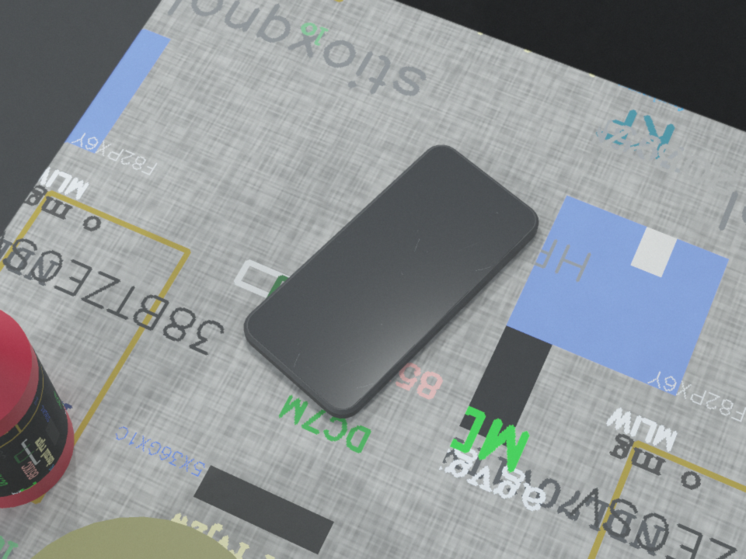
- Depth estimate for the phone located at column 390, row 280, please.
A: 24.2 in
B: 37.0 in
C: 15.9 in
- A
- How much distance separates the camera from pixel column 526, row 225?
A: 41.0 in
B: 9.0 in
C: 24.8 in
D: 15.0 in
- C
- Pixel column 151, row 324 closer than 54 in to the lens?
A: Yes
B: No
- A
- Next, the distance between the phone located at column 390, row 280 and pixel column 528, row 169.
A: 2.2 in
B: 11.0 in
C: 6.4 in
D: 3.8 in
- D
- Which is nearest the camera out of pixel column 528, row 169 and pixel column 29, row 379?
A: pixel column 528, row 169
B: pixel column 29, row 379
- B
- how far away is pixel column 632, row 365 from the camera in this shot
A: 23.9 in
B: 10.7 in
C: 35.6 in
D: 16.0 in
- A
- What's the distance between pixel column 151, row 324 and pixel column 342, row 362?
A: 5.9 in
B: 3.6 in
C: 9.6 in
D: 15.6 in
- B
- At what distance from the camera does pixel column 342, row 362 appear?
A: 11.8 in
B: 23.5 in
C: 5.9 in
- B
